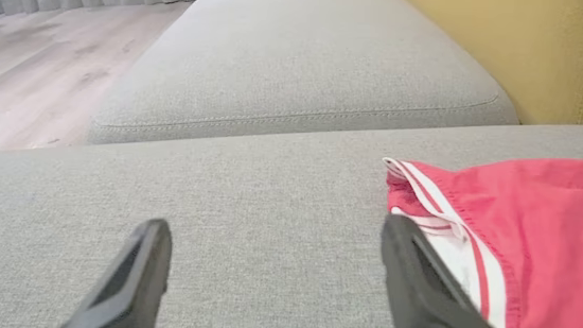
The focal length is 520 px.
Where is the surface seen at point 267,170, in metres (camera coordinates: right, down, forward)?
(-0.018, 0.005, 0.385)

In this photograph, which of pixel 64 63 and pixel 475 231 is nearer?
pixel 475 231

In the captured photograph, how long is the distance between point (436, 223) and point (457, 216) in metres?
0.012

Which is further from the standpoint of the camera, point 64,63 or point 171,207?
point 64,63

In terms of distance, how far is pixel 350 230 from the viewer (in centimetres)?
30.5

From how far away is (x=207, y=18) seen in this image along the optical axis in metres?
1.039

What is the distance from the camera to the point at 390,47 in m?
0.762

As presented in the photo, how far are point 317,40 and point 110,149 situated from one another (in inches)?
16.53

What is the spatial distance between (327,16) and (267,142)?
1.876ft

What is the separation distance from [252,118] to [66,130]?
113.8cm

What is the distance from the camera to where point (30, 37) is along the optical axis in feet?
9.394

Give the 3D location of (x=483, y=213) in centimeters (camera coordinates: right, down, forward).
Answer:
(10.3, 2.7, 28.4)

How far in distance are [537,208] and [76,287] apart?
9.55 inches

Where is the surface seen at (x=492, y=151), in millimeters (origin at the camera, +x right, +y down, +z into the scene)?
(156, -9, 414)

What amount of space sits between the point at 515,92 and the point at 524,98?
0.076ft

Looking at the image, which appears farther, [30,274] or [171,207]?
[171,207]

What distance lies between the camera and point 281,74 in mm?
687

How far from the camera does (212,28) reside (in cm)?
93.1

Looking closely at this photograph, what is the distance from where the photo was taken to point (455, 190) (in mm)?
298

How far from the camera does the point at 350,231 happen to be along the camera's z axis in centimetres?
30.4

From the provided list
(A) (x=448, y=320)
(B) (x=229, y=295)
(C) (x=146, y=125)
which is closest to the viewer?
(A) (x=448, y=320)

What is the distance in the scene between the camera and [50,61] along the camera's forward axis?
2.366m

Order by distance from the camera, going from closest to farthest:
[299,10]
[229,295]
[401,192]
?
1. [229,295]
2. [401,192]
3. [299,10]
